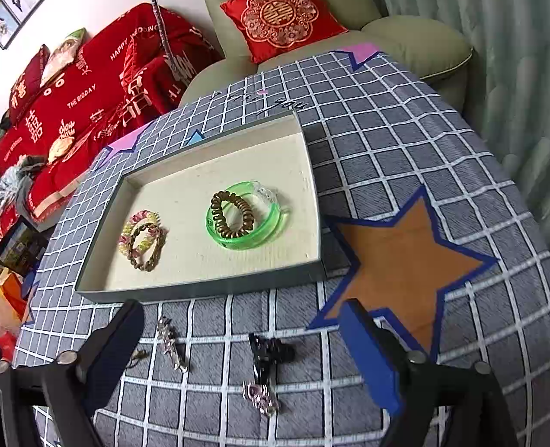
**How far from the camera would you say pixel column 121, row 404 is?**
About 7.2 inches.

**If I'm looking through this camera, how far away is pixel column 372, row 413?**
About 5.3 inches.

**I want to know how far pixel column 199, row 106 is from the camera.**
About 20.6 inches.

**Tell me the distance from the viewpoint to pixel column 59, row 189.**
About 46.6 inches.

**Which of pixel column 217, row 238 and pixel column 46, row 170 is at the greater distance from the camera?**
Pixel column 46, row 170.

**How far is pixel column 219, row 330 from where the picture was taken?**
About 8.2 inches.

**Please estimate how far pixel column 219, row 330 lies from pixel column 59, row 189.**
About 62.6 inches.

